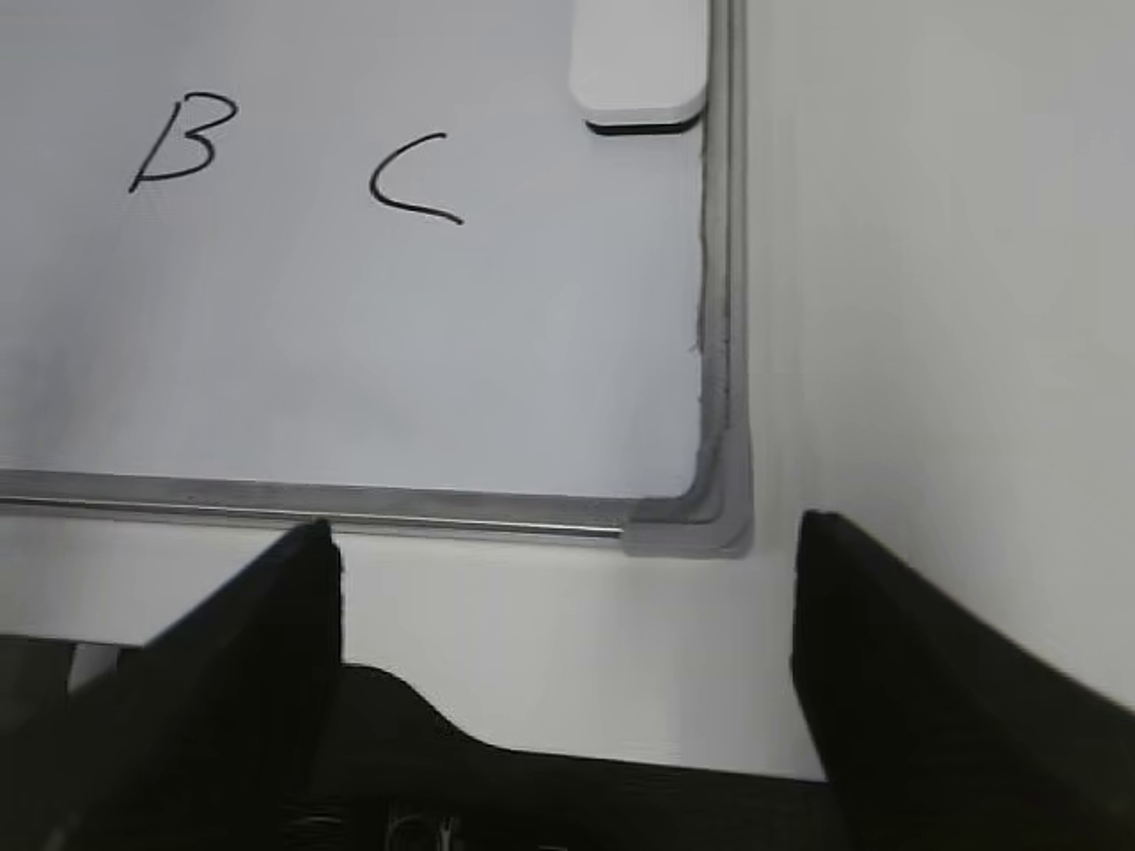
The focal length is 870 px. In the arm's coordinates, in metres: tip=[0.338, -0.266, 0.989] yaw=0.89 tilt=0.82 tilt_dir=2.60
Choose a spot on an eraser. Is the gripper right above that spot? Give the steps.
Eraser: at (639, 62)
Going straight down, the gripper lands at: (638, 680)
Offset right in the image ≈ 0.012 m
Offset up in the image ≈ 0.257 m
Image right, in the arm's axes = (cos(yaw), sin(yaw)) = (cos(0.89), sin(0.89)) = (0.629, 0.777)
Image up, in the arm's axes = (-sin(yaw), cos(yaw)) = (-0.777, 0.629)
Move = offset right × image right + offset up × image up = 0.012 × (0.629, 0.777) + 0.257 × (-0.777, 0.629) = (-0.192, 0.171) m
Goal = tip + move = (0.338, -0.266) + (-0.192, 0.171) = (0.146, -0.095) m
Distance to move = √((-0.192)² + 0.171²) = 0.257 m
Lined up (within 0.02 m)? 0.257 ≥ 0.02, so no
